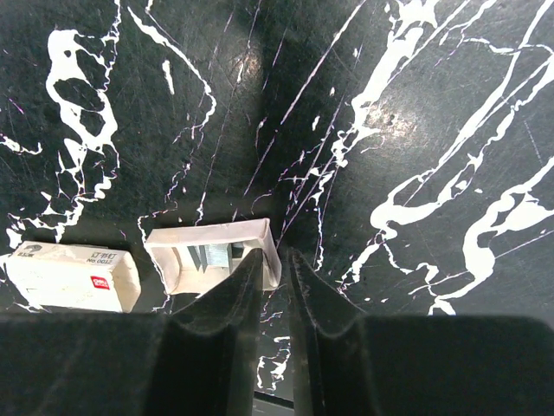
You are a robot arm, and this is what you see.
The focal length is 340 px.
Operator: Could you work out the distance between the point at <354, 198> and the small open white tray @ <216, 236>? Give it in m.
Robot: Approximately 0.058 m
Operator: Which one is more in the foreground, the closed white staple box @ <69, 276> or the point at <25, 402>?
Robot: The point at <25, 402>
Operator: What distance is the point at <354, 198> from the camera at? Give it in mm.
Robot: Approximately 135 mm
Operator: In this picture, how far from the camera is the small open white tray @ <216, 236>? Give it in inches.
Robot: Approximately 5.6 in
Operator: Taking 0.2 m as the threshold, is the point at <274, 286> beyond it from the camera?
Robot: No
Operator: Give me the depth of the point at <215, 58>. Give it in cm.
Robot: Approximately 10.9 cm
